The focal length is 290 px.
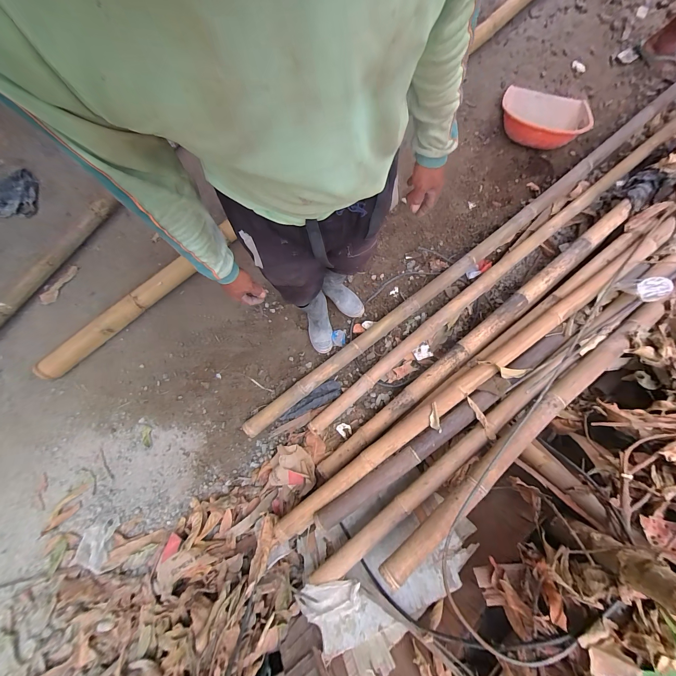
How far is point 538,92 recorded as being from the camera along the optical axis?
1.580m

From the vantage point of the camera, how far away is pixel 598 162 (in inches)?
59.37

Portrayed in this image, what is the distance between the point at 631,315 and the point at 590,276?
0.198m

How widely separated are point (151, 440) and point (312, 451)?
0.682 metres

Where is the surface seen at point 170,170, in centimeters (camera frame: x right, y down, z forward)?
(-23.0, -22.9, 39.7)

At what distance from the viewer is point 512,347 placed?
3.505 feet

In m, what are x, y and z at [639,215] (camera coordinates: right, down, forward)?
(1.248, -0.508, 1.202)

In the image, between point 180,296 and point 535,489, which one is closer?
point 535,489

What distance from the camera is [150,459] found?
121.0 cm

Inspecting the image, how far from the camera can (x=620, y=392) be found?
108.4cm

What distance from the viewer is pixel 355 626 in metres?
0.843

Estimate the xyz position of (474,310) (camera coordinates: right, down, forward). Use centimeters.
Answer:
(64.0, -13.1, 136.2)

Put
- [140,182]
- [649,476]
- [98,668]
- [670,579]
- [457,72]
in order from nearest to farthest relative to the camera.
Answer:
[140,182], [457,72], [670,579], [649,476], [98,668]

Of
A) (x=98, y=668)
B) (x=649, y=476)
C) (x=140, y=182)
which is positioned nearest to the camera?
(x=140, y=182)

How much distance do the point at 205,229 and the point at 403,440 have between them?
872 millimetres

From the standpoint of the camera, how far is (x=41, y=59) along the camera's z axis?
7.34 inches

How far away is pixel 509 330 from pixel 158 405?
4.965ft

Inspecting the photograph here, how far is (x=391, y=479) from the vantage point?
3.187 ft

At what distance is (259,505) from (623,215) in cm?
187.1

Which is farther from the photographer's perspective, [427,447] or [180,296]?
[180,296]

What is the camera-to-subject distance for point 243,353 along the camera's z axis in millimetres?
1342

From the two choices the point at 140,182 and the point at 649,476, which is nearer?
the point at 140,182

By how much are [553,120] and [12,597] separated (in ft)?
10.653
